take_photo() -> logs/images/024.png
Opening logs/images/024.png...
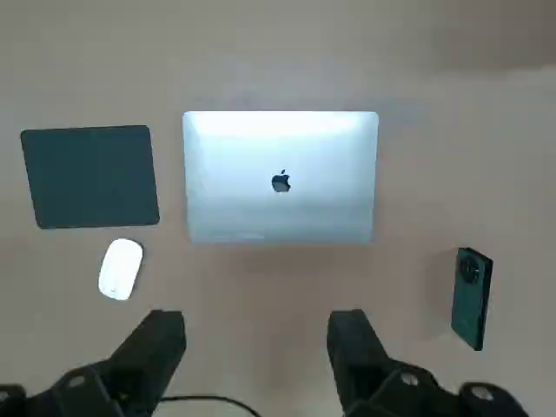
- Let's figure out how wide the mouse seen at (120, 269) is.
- 6.3cm.
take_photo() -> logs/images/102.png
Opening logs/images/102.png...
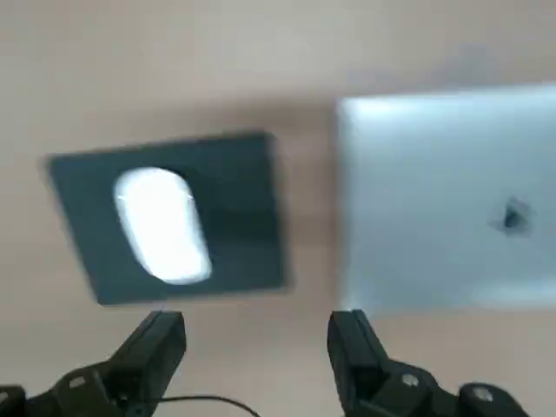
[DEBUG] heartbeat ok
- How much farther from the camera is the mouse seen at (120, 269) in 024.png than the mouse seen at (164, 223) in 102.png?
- 26.9cm.
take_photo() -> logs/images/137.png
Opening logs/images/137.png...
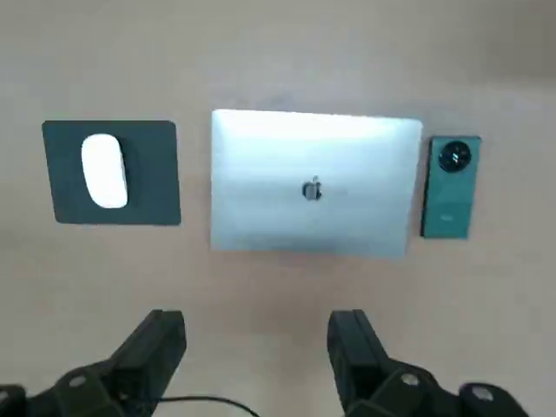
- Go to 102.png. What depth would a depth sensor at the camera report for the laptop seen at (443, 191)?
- 29.7cm.
